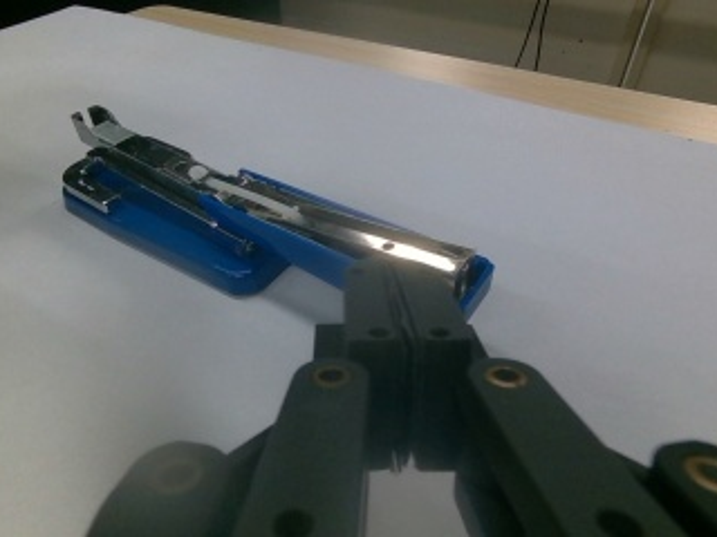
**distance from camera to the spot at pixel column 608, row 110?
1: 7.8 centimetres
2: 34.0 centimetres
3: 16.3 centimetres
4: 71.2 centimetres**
2

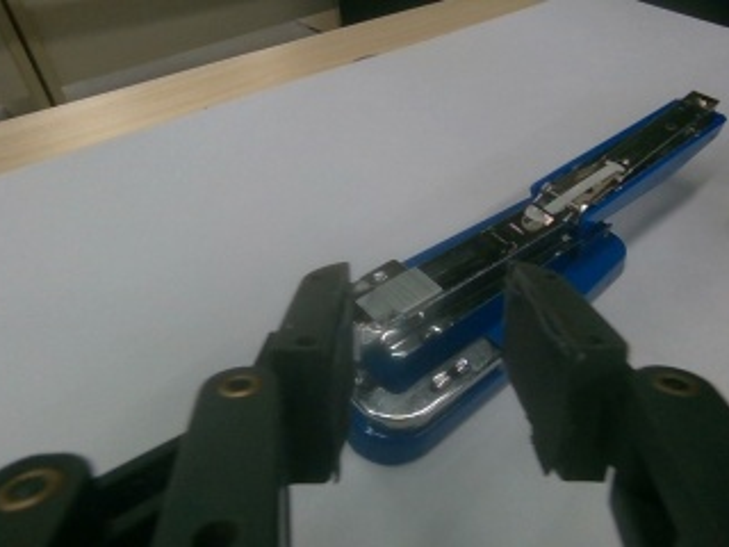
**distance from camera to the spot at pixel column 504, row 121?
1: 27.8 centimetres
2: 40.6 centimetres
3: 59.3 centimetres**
1

